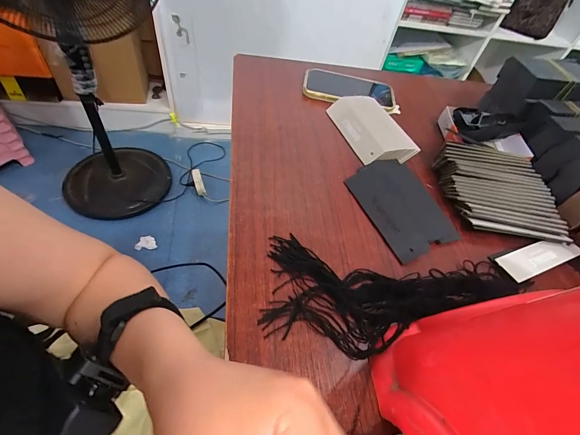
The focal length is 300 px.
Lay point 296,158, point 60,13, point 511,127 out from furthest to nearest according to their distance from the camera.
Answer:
point 60,13 > point 511,127 > point 296,158

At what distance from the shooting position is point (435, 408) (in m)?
0.194

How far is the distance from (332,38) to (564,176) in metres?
0.905

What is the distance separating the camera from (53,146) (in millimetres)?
1395

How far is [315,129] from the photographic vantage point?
44.2 centimetres

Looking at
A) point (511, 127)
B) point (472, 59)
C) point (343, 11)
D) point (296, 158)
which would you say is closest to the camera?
point (296, 158)

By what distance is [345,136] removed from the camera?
0.432 metres

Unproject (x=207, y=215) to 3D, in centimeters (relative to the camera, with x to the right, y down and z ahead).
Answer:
(-34.0, -0.8, 122.8)

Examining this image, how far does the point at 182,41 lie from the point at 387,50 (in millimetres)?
858

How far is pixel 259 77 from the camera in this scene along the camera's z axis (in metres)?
0.498

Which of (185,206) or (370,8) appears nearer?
(370,8)

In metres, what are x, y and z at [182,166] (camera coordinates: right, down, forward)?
(-0.506, -0.243, 1.407)

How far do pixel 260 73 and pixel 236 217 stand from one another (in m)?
0.304

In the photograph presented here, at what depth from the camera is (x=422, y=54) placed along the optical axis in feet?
4.308

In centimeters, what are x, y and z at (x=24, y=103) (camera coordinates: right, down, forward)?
(-119.7, -51.5, 134.5)

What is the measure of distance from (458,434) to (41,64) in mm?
1676

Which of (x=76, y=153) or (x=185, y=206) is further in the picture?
(x=76, y=153)

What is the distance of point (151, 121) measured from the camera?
4.827ft

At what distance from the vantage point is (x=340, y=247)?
320 millimetres

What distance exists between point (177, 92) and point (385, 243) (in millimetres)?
1523

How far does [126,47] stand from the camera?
130.4 cm

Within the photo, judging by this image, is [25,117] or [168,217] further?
[25,117]

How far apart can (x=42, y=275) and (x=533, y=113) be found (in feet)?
2.027
